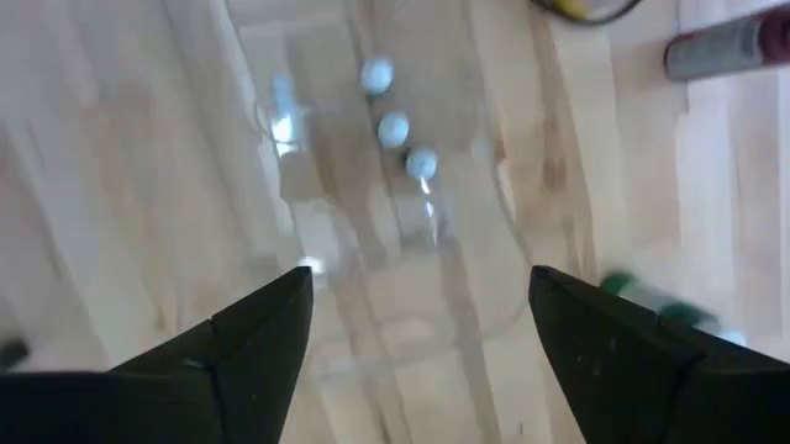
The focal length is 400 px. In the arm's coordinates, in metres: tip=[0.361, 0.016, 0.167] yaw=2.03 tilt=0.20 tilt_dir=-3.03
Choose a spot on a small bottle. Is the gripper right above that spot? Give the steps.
Small bottle: at (742, 45)
Going straight down, the gripper lands at: (390, 206)
Error right in the image: about 0.200 m
Error up in the image: about 0.101 m
Image right, in the arm's axes = (cos(yaw), sin(yaw)) = (cos(2.03), sin(2.03)) = (-0.443, 0.896)
Image up, in the arm's axes = (-sin(yaw), cos(yaw)) = (-0.896, -0.443)
Move = error right * image right + error up * image up = 0.200 * (-0.443, 0.896) + 0.101 * (-0.896, -0.443) = (-0.179, 0.134) m
Target = tip + move = (0.361, 0.016) + (-0.179, 0.134) = (0.182, 0.150) m
Length of the move = sqrt((-0.179)^2 + 0.134^2) = 0.224 m
Lined up (within 0.02 m)? 0.224 >= 0.02, so no
